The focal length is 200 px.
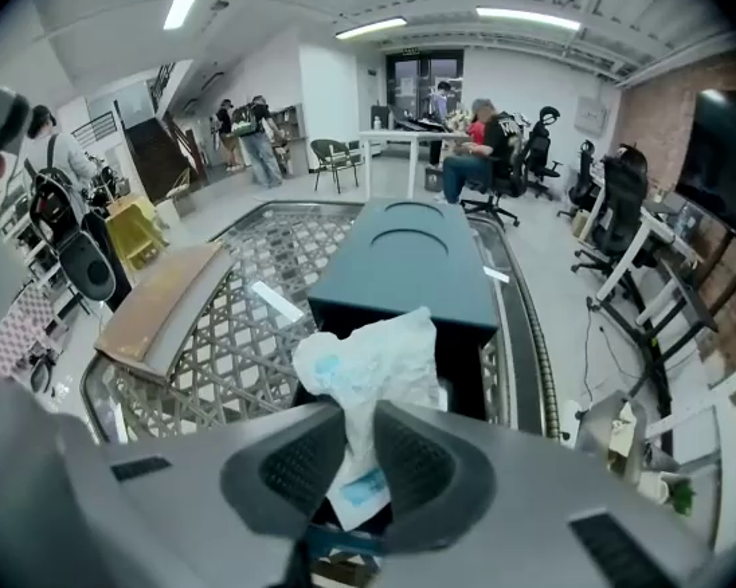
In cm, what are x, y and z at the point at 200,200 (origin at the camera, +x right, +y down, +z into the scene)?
(-286.9, -164.9, 271.9)

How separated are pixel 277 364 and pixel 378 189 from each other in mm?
2775

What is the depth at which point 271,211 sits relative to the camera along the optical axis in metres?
0.49

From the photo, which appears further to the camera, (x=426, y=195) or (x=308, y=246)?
(x=426, y=195)

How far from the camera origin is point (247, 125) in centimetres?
209.4

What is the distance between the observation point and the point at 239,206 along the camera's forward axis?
2485mm

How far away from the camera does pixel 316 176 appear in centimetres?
322.9

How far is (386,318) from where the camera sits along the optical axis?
14.8cm

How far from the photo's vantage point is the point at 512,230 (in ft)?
5.88

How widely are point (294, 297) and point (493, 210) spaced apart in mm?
2167

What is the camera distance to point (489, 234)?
37.0 cm

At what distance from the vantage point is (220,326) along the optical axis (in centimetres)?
23.1

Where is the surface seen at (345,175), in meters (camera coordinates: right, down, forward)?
(-0.364, -2.030, 3.170)

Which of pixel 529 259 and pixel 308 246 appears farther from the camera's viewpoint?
pixel 529 259

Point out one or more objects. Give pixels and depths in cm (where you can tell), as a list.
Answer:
- crumpled wad (372, 357)
- box (412, 255): 19.4 cm

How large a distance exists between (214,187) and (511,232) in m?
4.44

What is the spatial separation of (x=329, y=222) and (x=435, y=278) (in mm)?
332

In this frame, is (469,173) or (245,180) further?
(245,180)
